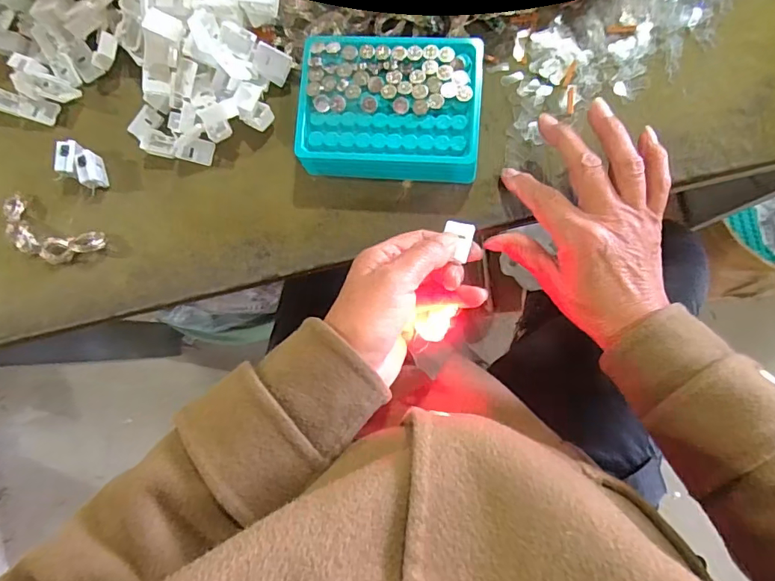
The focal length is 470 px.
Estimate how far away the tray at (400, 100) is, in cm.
34.8
